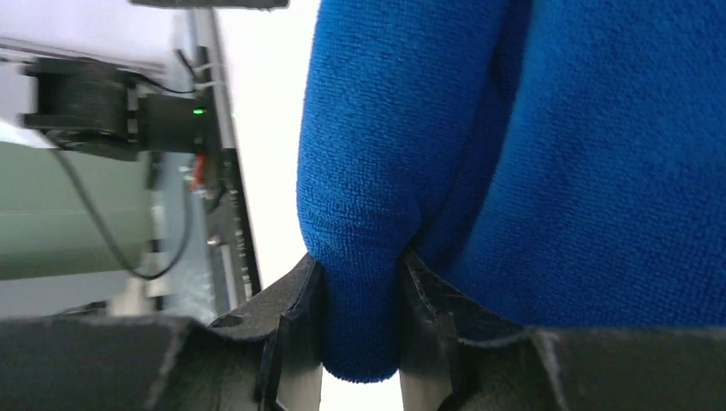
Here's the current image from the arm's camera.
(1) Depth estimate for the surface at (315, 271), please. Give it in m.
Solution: 0.106 m
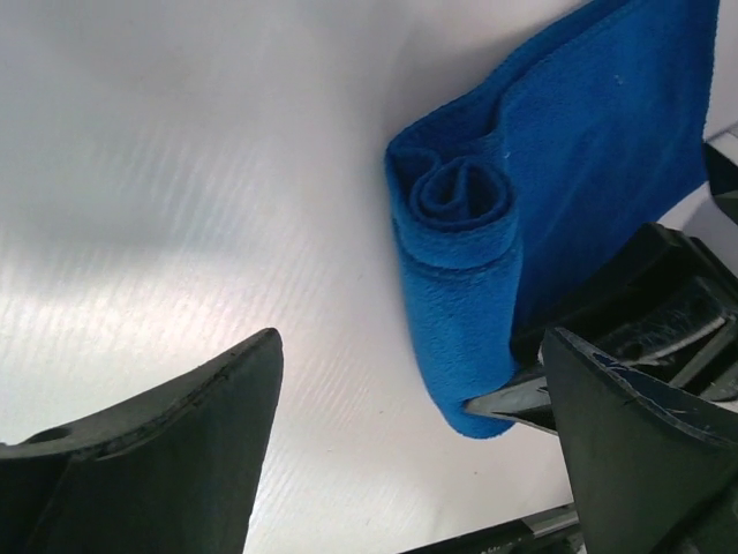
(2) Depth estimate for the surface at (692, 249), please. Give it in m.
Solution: 0.211 m
